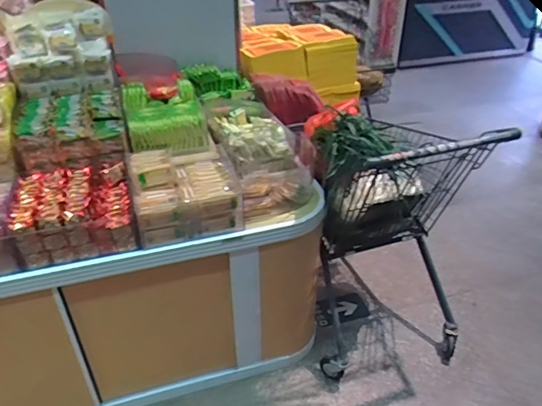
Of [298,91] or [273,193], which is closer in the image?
[273,193]

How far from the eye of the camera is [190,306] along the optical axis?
155.7cm

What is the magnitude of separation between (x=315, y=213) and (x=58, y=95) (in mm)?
920

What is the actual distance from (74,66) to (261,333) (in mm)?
1116

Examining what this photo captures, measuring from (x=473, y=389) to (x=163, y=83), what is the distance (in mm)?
1557

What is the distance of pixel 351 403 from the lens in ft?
5.340

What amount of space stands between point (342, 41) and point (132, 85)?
3.356 feet

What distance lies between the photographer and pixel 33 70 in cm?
143.5

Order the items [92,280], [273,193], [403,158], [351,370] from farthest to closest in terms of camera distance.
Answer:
[351,370]
[273,193]
[92,280]
[403,158]

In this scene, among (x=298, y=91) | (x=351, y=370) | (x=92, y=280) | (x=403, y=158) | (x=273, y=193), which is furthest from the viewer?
(x=298, y=91)

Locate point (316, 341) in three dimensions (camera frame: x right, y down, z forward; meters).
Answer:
(0.184, 0.560, 1.860)

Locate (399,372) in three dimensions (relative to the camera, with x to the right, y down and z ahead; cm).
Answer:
(47.7, 63.2, 170.7)

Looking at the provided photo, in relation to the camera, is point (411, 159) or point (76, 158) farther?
point (76, 158)

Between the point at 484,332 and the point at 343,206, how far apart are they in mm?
824

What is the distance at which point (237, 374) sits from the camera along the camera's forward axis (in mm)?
1707

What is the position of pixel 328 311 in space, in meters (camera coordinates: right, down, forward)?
(0.241, 0.455, 1.929)

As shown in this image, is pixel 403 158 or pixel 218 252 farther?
pixel 218 252

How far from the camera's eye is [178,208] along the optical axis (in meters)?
1.260

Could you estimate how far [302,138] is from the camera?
167.8 cm

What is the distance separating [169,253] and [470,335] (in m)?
1.209

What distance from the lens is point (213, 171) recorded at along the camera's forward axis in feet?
4.701

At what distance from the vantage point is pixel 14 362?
1414mm

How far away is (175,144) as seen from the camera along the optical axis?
152.3 centimetres
